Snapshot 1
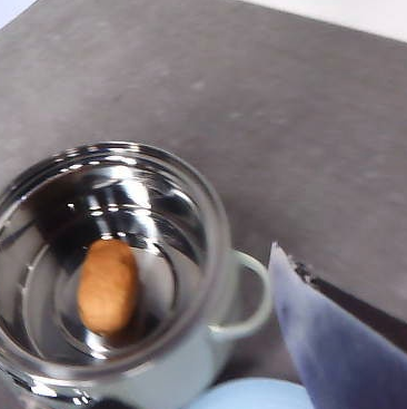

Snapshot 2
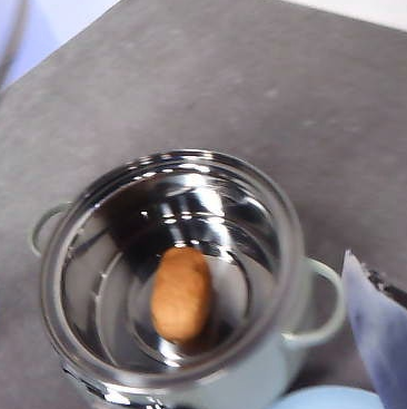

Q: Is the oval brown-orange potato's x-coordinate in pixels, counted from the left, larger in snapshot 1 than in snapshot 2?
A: no
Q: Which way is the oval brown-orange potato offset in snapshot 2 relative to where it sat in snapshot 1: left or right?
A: right
